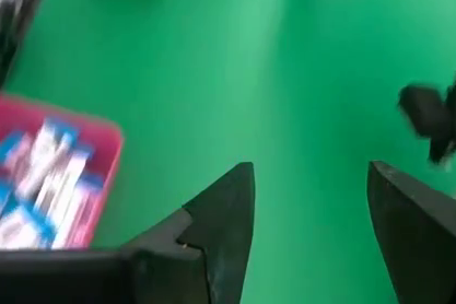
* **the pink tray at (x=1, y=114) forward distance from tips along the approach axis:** 8.2 in
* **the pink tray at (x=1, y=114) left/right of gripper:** Left
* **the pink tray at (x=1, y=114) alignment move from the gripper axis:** 10.4 in to the left, 2.0 in down
